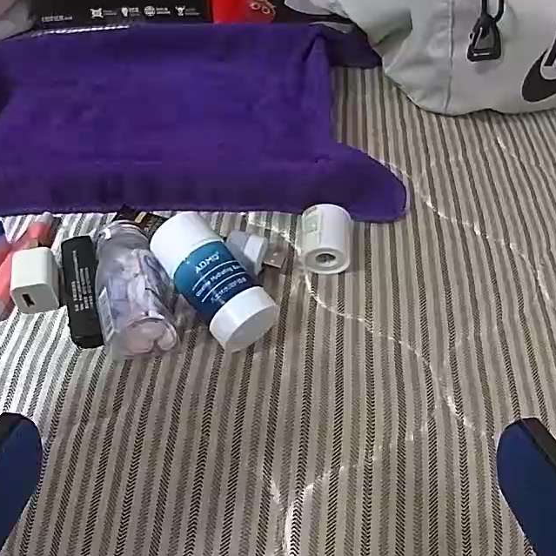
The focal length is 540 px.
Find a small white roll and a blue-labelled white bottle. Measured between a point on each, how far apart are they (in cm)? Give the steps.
Small white roll: pixel (324, 228), depth ≈ 30.4 cm
Blue-labelled white bottle: pixel (204, 267), depth ≈ 27.3 cm
Gap across the image ≈ 6.9 cm
Depth gap = 30.4 − 27.3 = 3.1 cm
Total distance = √(gap across the image² + depth gap²) = √(6.9² + 3.1²) = 7.6 cm
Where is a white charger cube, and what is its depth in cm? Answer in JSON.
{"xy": [34, 287], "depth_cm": 28.4}
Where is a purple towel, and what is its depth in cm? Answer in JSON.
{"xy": [160, 118], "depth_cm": 41.2}
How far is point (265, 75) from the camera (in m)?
0.448
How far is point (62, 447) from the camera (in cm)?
24.6
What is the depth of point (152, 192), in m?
0.337
